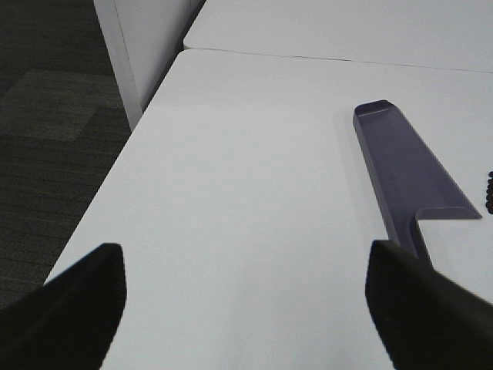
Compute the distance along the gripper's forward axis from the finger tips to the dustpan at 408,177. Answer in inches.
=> 13.3
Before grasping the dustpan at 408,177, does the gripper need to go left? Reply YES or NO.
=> NO
